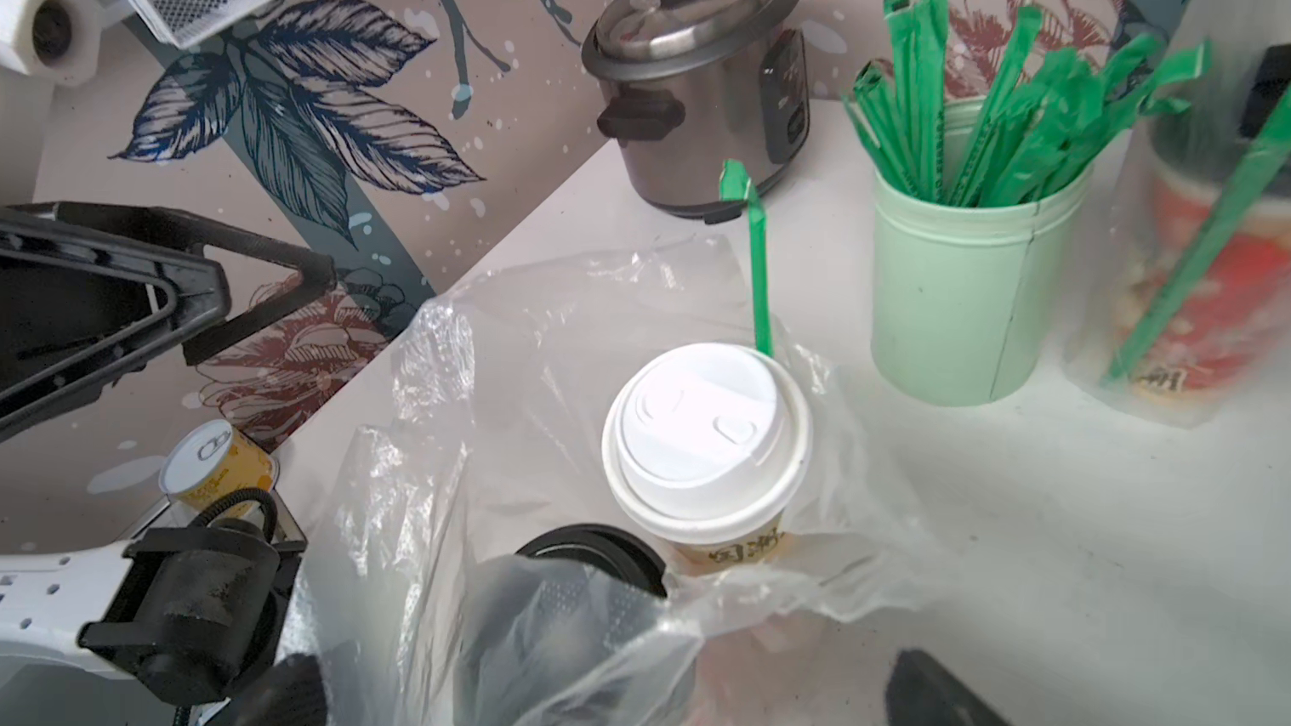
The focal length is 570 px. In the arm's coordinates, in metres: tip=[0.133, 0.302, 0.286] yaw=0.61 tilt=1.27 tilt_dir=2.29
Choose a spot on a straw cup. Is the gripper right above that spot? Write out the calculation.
Straw cup: at (961, 292)
Where the gripper would land: below the picture
Gap right in the picture: about 0.157 m
Gap up in the picture: about 0.228 m
Picture right, in the arm's axes = (cos(yaw), sin(yaw)) = (cos(0.61), sin(0.61)) = (0.820, 0.573)
Picture up, in the arm's axes = (-sin(yaw), cos(yaw)) = (-0.573, 0.820)
Move = gap right * picture right + gap up * picture up = 0.157 * (0.820, 0.573) + 0.228 * (-0.573, 0.820) = (-0.002, 0.277) m
Target = tip + move = (0.133, 0.302) + (-0.002, 0.277) = (0.131, 0.579) m
Length of the move = sqrt((-0.002)^2 + 0.277^2) = 0.277 m
Lined up (within 0.02 m)? 0.277 >= 0.02, so no
